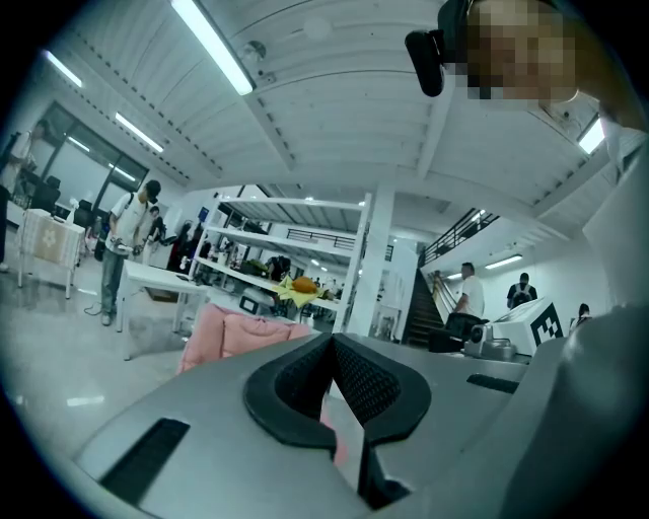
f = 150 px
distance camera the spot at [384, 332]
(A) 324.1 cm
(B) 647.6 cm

(A)

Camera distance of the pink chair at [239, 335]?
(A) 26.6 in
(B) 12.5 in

(A)

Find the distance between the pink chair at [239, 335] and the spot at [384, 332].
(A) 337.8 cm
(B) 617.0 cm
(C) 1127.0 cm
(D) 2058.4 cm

(A)

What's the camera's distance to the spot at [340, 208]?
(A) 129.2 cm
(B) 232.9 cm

(A)

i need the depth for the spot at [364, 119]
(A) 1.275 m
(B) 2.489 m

(A)

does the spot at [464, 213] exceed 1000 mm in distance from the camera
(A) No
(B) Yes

(B)

